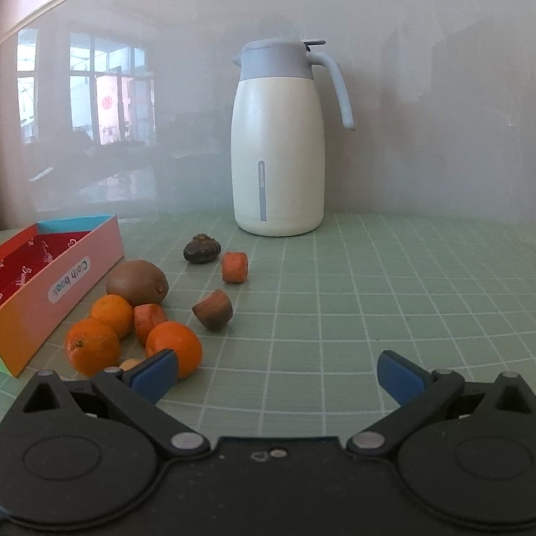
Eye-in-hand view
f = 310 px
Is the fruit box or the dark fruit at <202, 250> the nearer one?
the fruit box

